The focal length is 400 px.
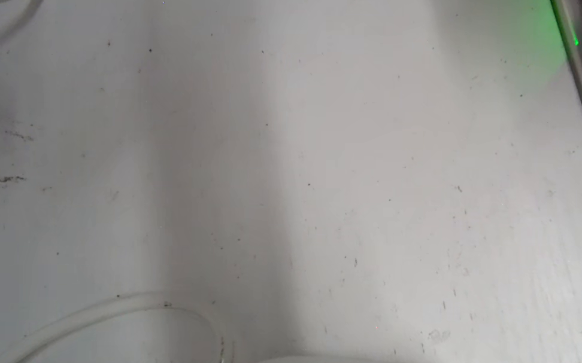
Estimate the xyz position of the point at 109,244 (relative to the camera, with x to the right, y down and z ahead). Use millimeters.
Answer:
(-77, 28, 198)

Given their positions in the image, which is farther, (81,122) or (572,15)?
(81,122)

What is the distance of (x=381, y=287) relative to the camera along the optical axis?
150mm

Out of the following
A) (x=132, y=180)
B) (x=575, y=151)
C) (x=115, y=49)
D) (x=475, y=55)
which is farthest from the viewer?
(x=115, y=49)

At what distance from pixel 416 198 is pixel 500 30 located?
0.076m

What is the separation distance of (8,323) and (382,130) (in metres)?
0.182

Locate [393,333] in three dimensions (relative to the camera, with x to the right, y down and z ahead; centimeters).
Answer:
(3.9, 5.4, 14.4)

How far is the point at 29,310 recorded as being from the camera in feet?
0.665

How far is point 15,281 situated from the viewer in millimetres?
209

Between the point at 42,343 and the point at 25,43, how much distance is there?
0.141 m

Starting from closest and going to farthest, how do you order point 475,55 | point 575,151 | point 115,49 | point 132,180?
point 575,151 → point 475,55 → point 132,180 → point 115,49

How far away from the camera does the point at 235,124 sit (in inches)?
7.59

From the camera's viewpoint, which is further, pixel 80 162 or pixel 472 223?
pixel 80 162

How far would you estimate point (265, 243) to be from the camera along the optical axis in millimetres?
172

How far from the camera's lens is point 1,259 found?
215 millimetres

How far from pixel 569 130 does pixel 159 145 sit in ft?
0.576

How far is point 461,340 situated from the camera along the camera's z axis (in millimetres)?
135

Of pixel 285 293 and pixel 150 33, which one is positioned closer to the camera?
pixel 285 293

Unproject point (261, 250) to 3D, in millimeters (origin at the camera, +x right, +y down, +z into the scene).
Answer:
(-11, 27, 172)

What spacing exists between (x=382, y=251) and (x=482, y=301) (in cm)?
4.2

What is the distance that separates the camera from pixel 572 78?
0.146 meters

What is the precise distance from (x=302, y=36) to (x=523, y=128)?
10.4 cm

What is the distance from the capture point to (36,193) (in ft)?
0.719
